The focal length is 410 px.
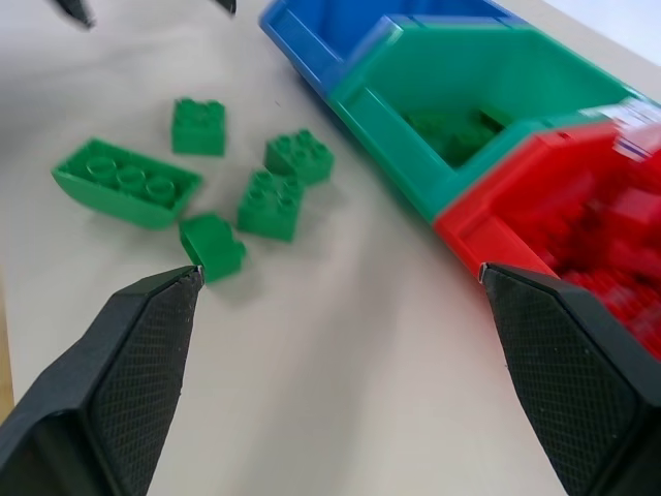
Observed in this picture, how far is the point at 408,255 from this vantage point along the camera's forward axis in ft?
0.754

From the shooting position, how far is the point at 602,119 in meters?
0.225

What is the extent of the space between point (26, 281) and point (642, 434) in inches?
8.26

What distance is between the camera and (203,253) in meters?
0.189

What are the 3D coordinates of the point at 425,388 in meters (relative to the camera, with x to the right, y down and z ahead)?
(0.044, 0.062, 0.180)

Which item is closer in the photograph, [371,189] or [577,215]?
[577,215]

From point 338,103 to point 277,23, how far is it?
0.344 feet

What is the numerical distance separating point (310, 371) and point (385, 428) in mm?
38

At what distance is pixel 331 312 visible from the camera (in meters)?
0.197

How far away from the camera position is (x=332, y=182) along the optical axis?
0.853 ft

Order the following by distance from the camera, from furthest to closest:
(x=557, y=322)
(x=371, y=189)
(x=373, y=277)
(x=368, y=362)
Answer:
(x=371, y=189) > (x=373, y=277) > (x=368, y=362) > (x=557, y=322)

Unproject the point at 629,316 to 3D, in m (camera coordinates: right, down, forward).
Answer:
(0.142, 0.033, 0.188)

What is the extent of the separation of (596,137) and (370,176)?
0.416 feet

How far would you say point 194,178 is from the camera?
0.211 metres

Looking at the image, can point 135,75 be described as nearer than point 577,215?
No

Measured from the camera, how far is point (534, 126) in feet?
0.661

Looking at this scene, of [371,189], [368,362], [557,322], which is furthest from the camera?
[371,189]

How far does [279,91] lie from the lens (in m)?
0.316

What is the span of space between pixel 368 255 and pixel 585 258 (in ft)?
0.369

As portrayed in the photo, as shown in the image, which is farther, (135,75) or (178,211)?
(135,75)

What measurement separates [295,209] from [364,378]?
0.301ft

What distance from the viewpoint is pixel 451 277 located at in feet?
0.738

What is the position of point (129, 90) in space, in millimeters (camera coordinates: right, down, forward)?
(-135, -108, 281)
